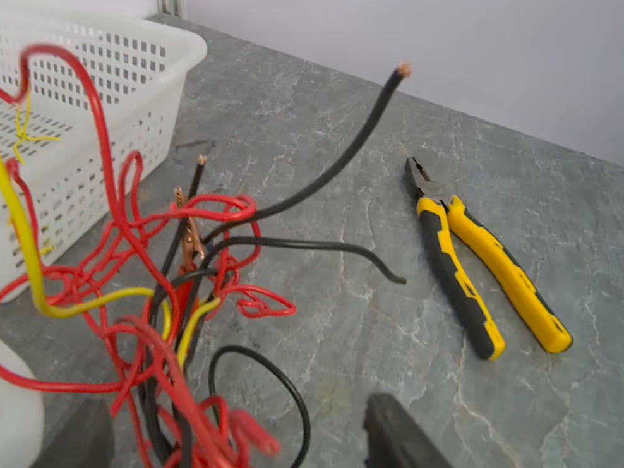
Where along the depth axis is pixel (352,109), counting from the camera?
0.477 m
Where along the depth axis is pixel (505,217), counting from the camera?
0.385 m
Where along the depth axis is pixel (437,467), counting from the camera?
0.077 m
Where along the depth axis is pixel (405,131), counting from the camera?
0.458 m
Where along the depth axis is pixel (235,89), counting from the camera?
0.483 m
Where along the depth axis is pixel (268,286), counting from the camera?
0.306 m
